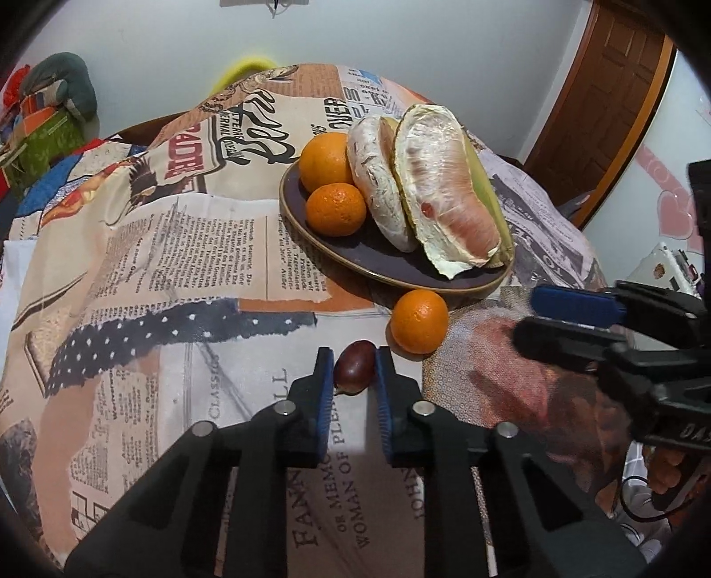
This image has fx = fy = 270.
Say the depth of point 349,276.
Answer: 0.167 meters
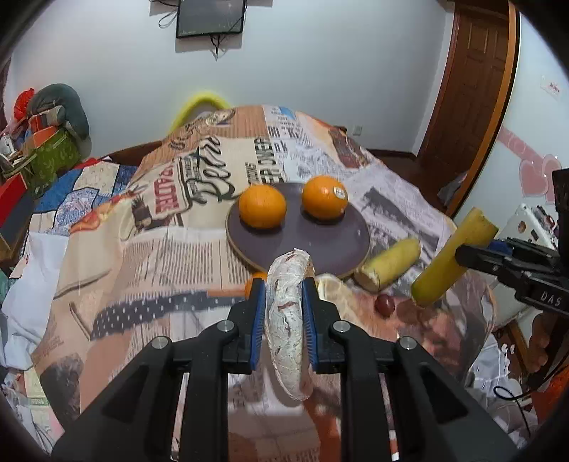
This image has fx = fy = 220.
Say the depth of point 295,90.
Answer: 1.326 meters
